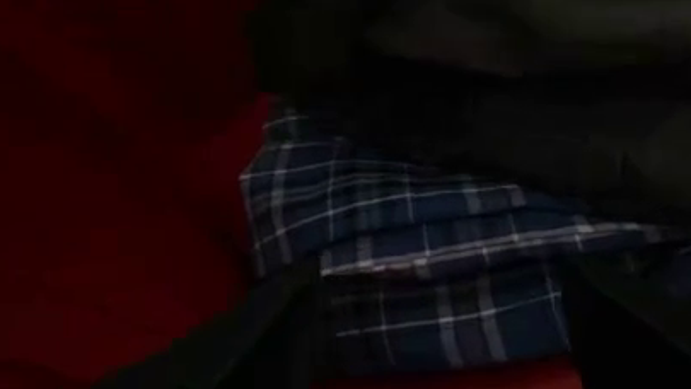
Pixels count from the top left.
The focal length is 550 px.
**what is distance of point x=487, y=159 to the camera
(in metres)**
About 0.232 metres

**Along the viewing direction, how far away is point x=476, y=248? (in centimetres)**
About 22.2 centimetres

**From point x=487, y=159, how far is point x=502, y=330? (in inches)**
About 2.8 inches

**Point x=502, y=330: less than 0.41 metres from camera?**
Yes

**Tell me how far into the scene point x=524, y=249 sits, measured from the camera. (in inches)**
About 8.5 inches

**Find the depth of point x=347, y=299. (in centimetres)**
About 24.8 centimetres

